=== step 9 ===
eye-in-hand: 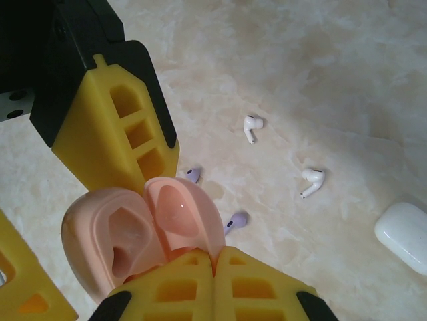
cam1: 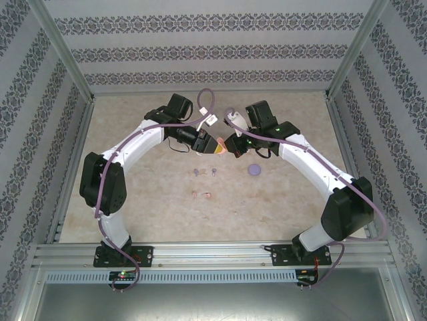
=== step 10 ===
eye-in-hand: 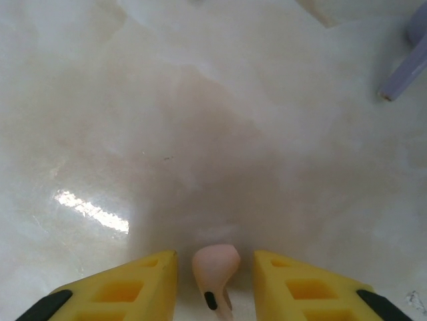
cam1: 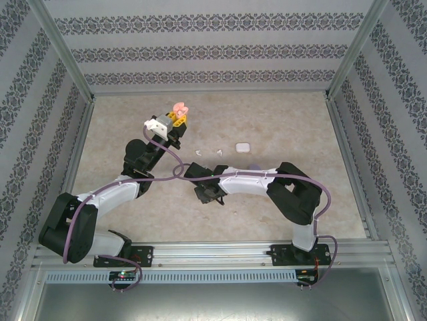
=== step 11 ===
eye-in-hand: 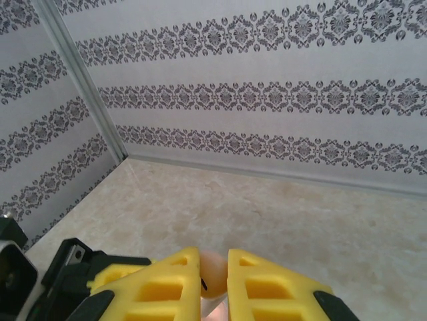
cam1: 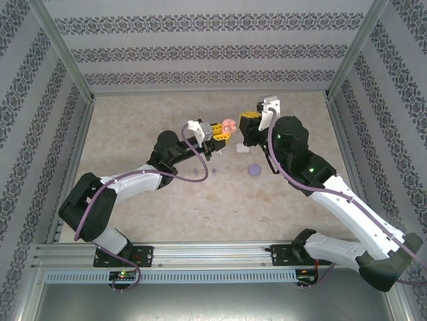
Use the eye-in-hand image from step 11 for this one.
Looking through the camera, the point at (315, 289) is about six centimetres away.
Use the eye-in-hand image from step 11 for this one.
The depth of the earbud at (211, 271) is nine centimetres.
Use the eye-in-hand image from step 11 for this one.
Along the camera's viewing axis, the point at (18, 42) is sixty-four centimetres out.
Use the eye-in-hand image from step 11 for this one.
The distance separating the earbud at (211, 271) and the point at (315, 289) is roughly four centimetres.
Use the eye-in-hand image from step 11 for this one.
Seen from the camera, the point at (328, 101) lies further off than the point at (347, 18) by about ten centimetres.
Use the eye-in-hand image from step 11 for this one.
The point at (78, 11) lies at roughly sixty-six centimetres from the camera.
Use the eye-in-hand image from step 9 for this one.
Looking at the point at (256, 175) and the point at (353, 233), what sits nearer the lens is the point at (353, 233).
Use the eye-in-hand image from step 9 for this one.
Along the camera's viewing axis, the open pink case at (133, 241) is eight centimetres out.
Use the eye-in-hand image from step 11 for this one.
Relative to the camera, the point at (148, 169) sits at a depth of eighty-two centimetres.
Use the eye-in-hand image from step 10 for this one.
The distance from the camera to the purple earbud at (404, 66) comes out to eight centimetres.
